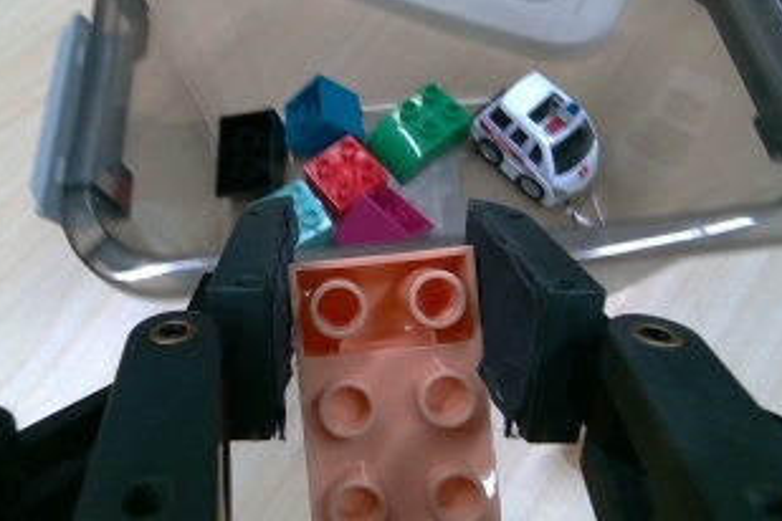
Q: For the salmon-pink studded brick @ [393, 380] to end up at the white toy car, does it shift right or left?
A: Right
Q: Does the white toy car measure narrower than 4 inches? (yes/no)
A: Yes
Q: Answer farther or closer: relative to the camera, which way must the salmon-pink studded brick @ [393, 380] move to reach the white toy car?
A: Farther
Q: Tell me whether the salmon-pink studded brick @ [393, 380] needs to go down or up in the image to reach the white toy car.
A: Up
